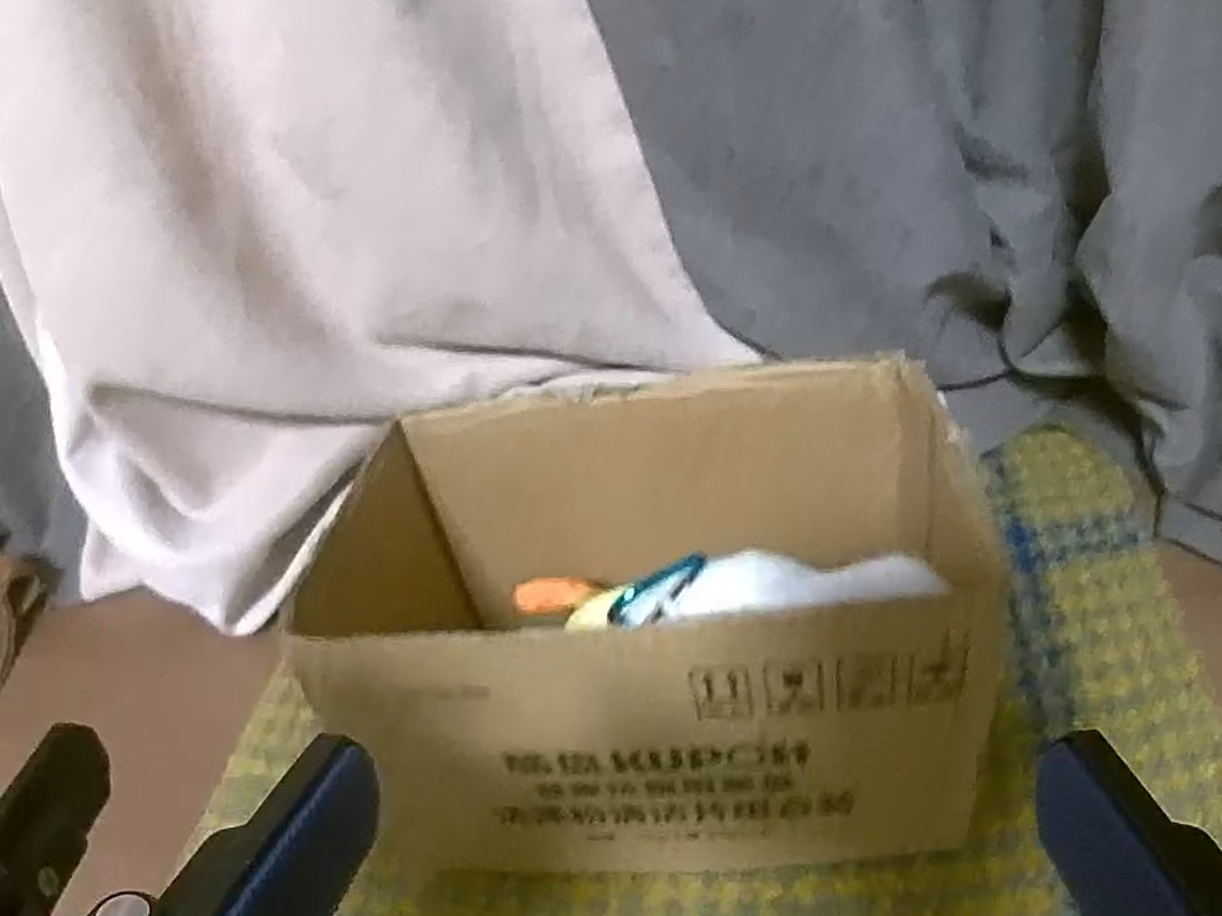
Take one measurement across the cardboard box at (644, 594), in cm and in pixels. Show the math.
Real size: about 20.2 cm
Opposite edges: (632, 390), (662, 869)
Size in the image = sqrt((662 - 632)^2 + (869 - 390)^2) = 480 px
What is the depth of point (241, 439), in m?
0.47
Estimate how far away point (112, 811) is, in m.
0.38
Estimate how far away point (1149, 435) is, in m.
0.48
